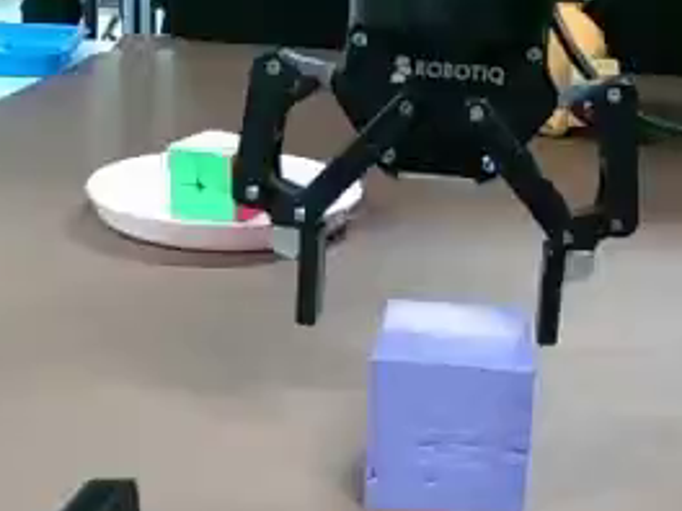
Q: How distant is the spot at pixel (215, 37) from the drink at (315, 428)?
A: No drink in view, so I can't say.
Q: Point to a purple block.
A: (453, 403)
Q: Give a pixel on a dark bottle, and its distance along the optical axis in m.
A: I can't answer that: there isn't a dark bottle in the photo.
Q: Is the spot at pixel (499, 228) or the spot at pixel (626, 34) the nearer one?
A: The spot at pixel (499, 228) is in front.
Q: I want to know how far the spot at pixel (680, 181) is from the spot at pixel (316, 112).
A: Roughly 0.386 m.
